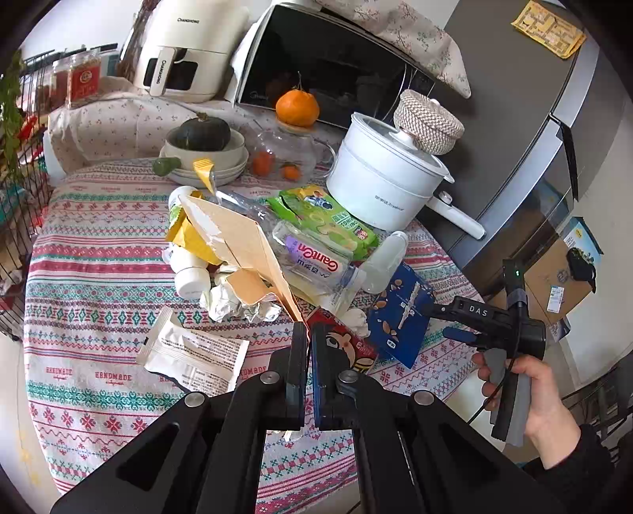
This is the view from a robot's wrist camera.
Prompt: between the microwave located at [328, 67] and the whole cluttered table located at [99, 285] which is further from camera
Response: microwave

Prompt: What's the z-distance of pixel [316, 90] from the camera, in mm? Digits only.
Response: 435

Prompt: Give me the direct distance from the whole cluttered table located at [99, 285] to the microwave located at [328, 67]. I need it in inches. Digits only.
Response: 22.1

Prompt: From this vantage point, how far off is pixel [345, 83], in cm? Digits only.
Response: 43.5

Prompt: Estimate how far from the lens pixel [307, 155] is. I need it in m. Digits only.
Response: 0.458

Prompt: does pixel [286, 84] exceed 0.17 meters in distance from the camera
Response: yes

